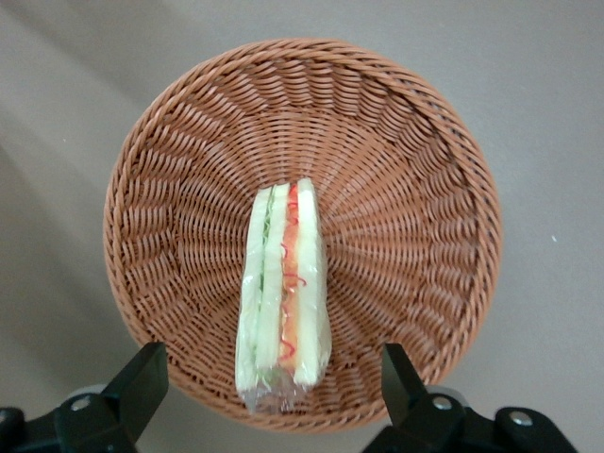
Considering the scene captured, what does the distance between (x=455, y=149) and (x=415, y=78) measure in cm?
5.4

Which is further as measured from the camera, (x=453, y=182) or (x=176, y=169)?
(x=176, y=169)

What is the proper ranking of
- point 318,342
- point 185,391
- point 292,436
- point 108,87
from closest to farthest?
point 318,342
point 185,391
point 108,87
point 292,436

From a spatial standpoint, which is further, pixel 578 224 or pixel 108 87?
pixel 108 87

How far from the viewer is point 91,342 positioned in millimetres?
358

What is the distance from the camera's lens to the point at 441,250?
28.7cm

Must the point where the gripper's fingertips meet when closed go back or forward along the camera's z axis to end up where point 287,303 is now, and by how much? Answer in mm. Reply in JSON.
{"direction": "forward", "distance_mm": 63}

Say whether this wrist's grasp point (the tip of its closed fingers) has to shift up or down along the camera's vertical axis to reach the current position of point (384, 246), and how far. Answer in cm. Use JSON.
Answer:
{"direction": "up", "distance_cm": 4.0}

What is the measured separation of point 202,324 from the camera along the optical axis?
12.76 inches

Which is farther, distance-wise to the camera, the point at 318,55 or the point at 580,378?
the point at 580,378

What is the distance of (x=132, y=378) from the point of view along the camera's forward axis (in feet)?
0.388

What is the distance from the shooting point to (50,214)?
0.342m

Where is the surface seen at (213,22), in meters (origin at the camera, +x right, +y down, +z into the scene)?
(-0.075, -0.174, 0.302)

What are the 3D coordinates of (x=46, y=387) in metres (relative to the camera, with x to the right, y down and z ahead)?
(-0.262, 0.159, 0.370)

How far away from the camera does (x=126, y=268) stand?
292 millimetres

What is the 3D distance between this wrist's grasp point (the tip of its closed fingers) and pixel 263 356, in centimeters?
5.1

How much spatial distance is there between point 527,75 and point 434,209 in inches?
4.98

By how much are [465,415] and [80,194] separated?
1.166ft

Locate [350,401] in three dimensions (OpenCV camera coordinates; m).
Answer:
(0.037, 0.136, 0.291)

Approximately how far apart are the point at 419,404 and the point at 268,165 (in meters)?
0.230

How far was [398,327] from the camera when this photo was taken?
306 mm

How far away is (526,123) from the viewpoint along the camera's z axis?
0.947 feet

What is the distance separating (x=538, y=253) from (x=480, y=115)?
0.405 ft

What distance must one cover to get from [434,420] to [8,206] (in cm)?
40.9

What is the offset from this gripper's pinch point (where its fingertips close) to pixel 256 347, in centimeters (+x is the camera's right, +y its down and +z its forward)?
(-1.6, 1.6, 5.0)

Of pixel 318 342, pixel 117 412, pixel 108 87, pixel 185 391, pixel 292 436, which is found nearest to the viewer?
pixel 117 412

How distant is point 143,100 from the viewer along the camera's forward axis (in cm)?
31.7
